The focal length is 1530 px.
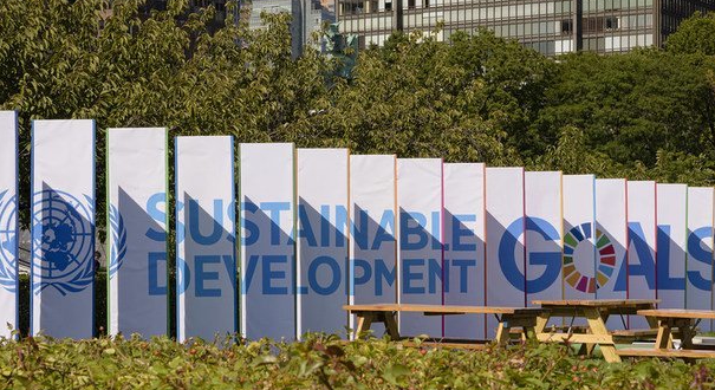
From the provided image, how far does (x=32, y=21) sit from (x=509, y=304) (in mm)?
8695

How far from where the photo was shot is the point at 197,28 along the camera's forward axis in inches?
1227

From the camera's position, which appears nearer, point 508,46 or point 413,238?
point 413,238

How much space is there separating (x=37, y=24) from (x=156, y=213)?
8.60 metres

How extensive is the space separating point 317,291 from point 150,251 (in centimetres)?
271

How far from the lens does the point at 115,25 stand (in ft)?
85.1

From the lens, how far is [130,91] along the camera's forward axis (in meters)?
23.9

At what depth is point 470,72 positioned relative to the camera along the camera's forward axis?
7722 cm

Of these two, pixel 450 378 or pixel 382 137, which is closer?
pixel 450 378

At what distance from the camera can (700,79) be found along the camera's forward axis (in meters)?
77.7

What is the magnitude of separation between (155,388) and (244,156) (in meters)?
11.3

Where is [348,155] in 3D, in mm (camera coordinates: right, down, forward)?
(-113, -472, 18258)

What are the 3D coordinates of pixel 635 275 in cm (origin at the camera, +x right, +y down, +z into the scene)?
(457, 133, 2516)

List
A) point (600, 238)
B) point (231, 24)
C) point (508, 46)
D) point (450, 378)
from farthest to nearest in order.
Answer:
point (508, 46), point (231, 24), point (600, 238), point (450, 378)

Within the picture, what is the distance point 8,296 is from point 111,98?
889 cm

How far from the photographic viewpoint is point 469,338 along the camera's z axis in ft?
67.2

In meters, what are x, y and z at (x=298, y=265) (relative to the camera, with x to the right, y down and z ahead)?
(-0.69, 0.83, 17.97)

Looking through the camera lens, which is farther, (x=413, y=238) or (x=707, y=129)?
(x=707, y=129)

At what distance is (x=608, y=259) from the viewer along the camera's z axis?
24.1m

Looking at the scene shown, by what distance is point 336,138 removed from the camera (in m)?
33.7

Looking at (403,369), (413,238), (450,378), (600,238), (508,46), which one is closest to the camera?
(403,369)

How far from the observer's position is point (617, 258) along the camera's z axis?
24.3 meters

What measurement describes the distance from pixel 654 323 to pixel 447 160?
16653mm
